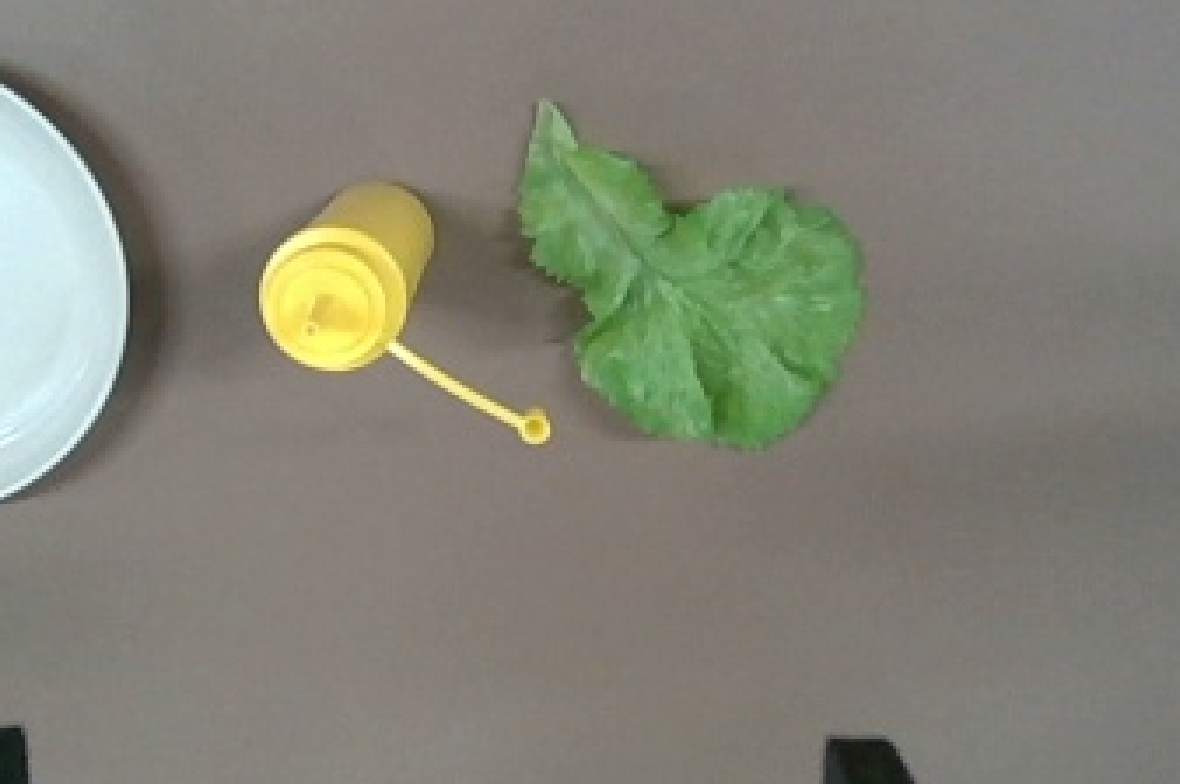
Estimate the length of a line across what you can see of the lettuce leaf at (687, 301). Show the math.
True span ~ 14.2 cm
Edges: (526, 241), (841, 359)
Span in the image = sqrt((841 - 526)**2 + (359 - 241)**2) = 336 px
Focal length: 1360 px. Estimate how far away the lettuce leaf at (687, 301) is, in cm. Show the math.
Depth = focal length * true span / span in the image = 1360 * 14.2 / 336 = 57.5 cm
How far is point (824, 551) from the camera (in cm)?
60.0
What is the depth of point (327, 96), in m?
0.560
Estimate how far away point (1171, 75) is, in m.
0.556
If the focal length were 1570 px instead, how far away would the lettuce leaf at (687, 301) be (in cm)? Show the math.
Depth = focal length * true span / span in the image = 1570 * 14.2 / 336 = 66.4 cm
